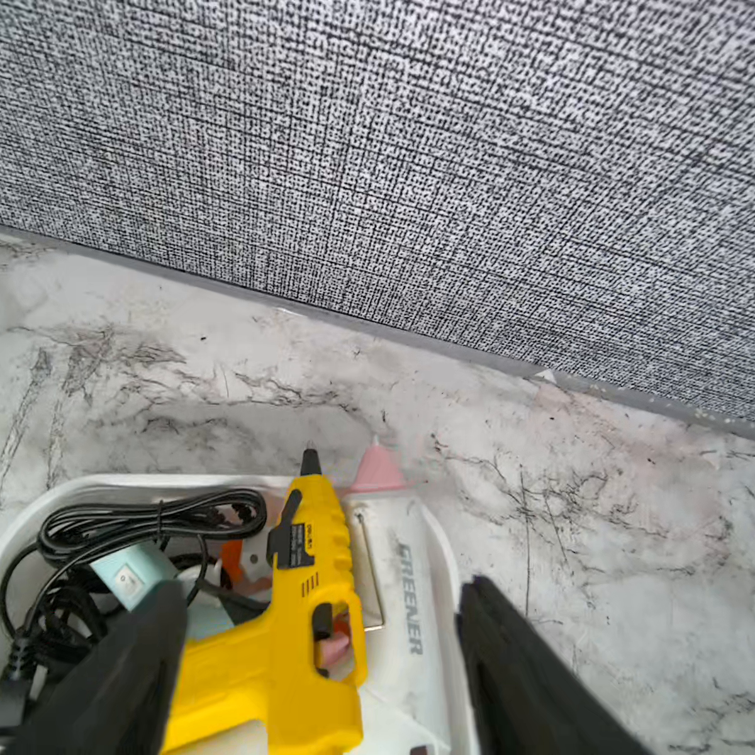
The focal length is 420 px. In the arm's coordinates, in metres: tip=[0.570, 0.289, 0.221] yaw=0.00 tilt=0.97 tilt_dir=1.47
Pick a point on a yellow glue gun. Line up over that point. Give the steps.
Yellow glue gun: pixel (251, 674)
Going straight down, the gripper lands at: (292, 611)
Offset right in the picture ≈ -0.015 m
Offset up in the picture ≈ -0.020 m
Picture right, in the arm's axes = (cos(yaw), sin(yaw)) = (cos(0.00), sin(0.00)) = (1.000, 0.000)
Picture up, in the arm's axes = (-sin(yaw), cos(yaw)) = (0.000, 1.000)
Move = offset right × picture right + offset up × picture up = -0.015 × (1.000, 0.000) + (-0.020) × (0.000, 1.000) = (-0.015, -0.020) m
Goal = tip + move = (0.570, 0.289) + (-0.015, -0.020) = (0.555, 0.269) m
Length of the move = √((-0.015)² + (-0.020)²) = 0.025 m
Lined up before the move (within 0.02 m)? 0.025 ≥ 0.02, so no
